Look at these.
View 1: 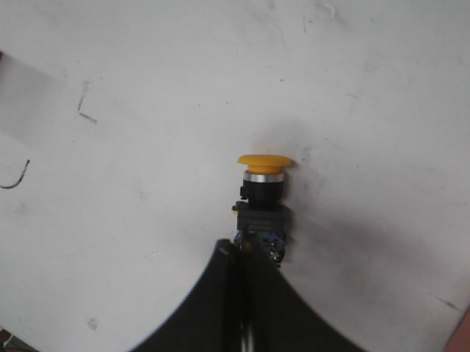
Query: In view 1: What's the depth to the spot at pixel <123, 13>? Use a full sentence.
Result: The spot at pixel <123, 13> has a depth from the camera of 11.5 in.
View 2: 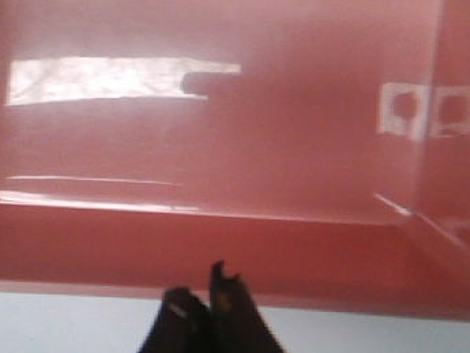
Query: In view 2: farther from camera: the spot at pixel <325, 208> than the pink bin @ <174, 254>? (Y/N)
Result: Y
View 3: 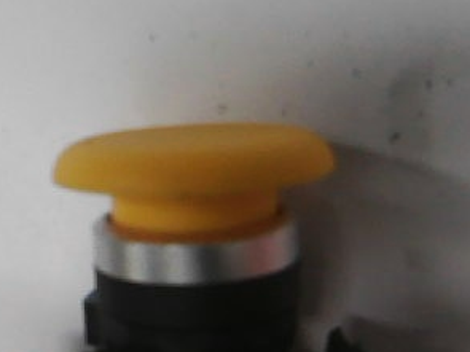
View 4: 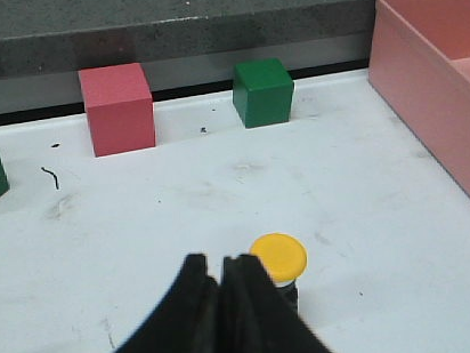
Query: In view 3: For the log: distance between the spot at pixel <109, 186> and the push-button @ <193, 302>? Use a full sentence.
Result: The distance of the spot at pixel <109, 186> from the push-button @ <193, 302> is about 0.7 in.
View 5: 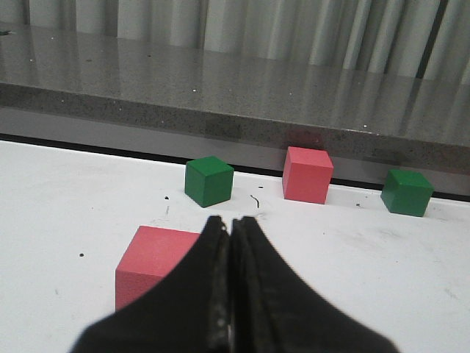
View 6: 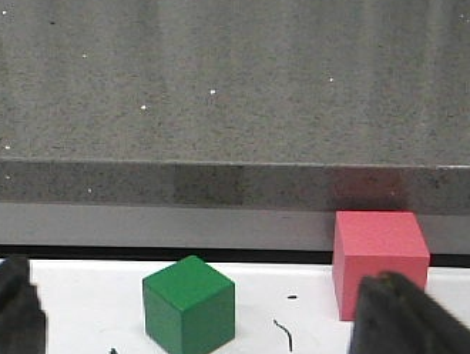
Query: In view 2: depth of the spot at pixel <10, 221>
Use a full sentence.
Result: As far as I can tell, the spot at pixel <10, 221> is 11.2 in from the camera.
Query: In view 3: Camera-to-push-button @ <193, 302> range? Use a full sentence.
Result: The range from the camera to the push-button @ <193, 302> is 3.9 in.
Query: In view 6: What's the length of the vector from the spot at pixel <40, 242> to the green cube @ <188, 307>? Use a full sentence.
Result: The green cube @ <188, 307> lies at a distance from the spot at pixel <40, 242> of about 7.5 in.
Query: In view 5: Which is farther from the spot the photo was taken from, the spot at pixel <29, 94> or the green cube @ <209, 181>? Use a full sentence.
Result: Comparing the spot at pixel <29, 94> with the green cube @ <209, 181>, the object at greater depth is the spot at pixel <29, 94>.
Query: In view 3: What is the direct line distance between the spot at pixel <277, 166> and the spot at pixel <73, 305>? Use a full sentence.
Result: From the spot at pixel <277, 166> to the spot at pixel <73, 305> it is 2.1 in.
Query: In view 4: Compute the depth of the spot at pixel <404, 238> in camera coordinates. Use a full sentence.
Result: The camera is separated from the spot at pixel <404, 238> by 18.8 in.
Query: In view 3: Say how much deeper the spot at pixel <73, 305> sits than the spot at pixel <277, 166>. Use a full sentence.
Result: The camera's distance to the spot at pixel <73, 305> is greater than its distance to the spot at pixel <277, 166> by 1.4 in.
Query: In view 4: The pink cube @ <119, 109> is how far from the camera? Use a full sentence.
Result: The range from the camera to the pink cube @ <119, 109> is 19.9 in.
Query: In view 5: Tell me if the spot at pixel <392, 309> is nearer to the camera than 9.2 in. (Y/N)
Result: N
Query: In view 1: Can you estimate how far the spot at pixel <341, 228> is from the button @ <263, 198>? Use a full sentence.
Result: The button @ <263, 198> and the spot at pixel <341, 228> are 2.6 in apart.
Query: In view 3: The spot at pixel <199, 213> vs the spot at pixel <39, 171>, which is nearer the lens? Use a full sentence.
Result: Of the two, the spot at pixel <199, 213> and the spot at pixel <39, 171>, the one nearest the camera is the spot at pixel <199, 213>.
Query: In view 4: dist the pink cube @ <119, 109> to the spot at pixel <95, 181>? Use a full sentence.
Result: The estimated distance from the spot at pixel <95, 181> to the pink cube @ <119, 109> is 2.7 in.
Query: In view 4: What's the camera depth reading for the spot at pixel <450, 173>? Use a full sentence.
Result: As far as I can tell, the spot at pixel <450, 173> is 20.9 in from the camera.
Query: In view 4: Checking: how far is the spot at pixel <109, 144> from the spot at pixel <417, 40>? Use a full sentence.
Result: The spot at pixel <109, 144> and the spot at pixel <417, 40> are 12.0 in apart.
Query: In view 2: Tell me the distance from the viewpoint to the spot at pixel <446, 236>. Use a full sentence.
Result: The spot at pixel <446, 236> sits 10.6 in from the camera.
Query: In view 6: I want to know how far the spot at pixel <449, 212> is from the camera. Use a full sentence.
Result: The picture puts the spot at pixel <449, 212> at a depth of 22.3 in.
